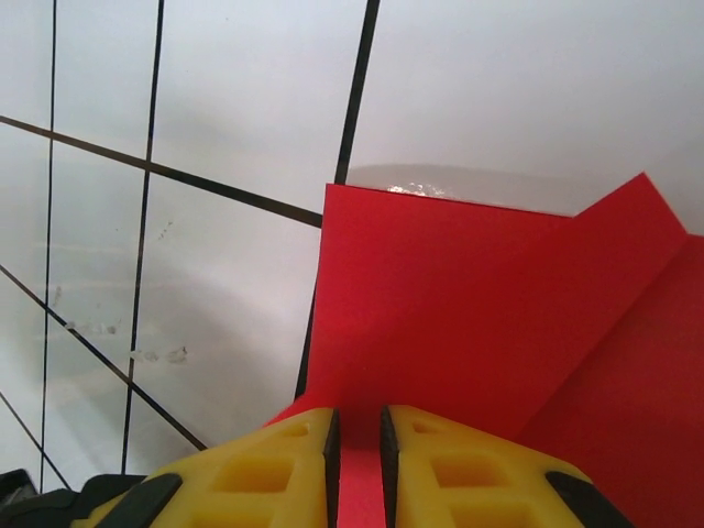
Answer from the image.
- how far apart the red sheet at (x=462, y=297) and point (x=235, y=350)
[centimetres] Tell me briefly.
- Looks like 8.8 cm.
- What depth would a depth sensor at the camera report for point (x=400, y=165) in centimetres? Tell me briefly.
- Around 10.7 cm.
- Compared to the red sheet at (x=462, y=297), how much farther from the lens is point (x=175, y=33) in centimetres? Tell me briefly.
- Roughly 6.2 cm farther from the camera.
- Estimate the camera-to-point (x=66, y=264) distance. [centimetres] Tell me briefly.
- 23.3 cm from the camera.
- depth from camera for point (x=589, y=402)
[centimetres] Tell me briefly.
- Somewhere near 8.3 cm.
